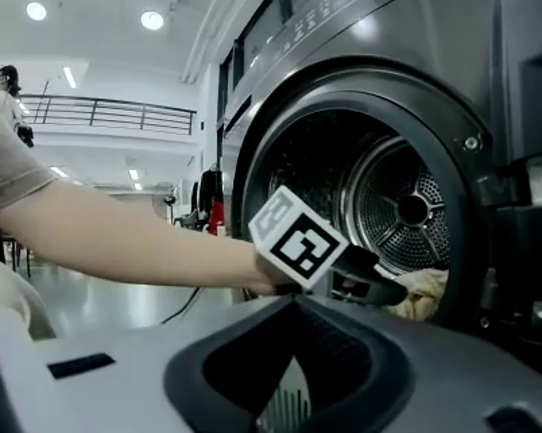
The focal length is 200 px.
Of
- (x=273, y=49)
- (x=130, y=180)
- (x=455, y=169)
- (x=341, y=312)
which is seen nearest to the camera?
(x=341, y=312)

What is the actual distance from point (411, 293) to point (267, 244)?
0.269 m

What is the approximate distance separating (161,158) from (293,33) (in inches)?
219.63

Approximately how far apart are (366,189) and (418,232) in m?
0.239

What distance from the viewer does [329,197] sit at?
68.6 cm

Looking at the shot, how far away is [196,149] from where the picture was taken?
492.6 cm

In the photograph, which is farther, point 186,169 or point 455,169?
point 186,169

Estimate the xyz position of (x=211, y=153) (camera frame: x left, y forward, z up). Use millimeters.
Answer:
(1306, 4184, 1337)

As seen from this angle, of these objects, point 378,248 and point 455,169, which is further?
point 378,248

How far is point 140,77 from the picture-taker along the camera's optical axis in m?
4.210

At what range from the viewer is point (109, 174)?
4510mm

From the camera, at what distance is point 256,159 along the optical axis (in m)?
0.391

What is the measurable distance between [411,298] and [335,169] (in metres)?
0.473

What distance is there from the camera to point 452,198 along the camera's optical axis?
127mm

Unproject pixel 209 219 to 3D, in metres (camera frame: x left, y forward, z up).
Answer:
(0.960, 3.160, -0.049)

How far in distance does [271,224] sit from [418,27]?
243mm

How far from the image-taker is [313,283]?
0.201m

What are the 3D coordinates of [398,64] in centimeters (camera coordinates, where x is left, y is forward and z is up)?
(-11.6, 13.6, 14.1)

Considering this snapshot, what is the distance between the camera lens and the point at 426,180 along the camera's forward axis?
49.4cm

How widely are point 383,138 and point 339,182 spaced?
0.711 feet

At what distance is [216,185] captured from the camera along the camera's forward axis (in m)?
3.235

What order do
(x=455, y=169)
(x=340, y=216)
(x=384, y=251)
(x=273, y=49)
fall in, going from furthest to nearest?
(x=340, y=216) → (x=384, y=251) → (x=273, y=49) → (x=455, y=169)

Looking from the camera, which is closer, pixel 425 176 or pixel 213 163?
pixel 425 176
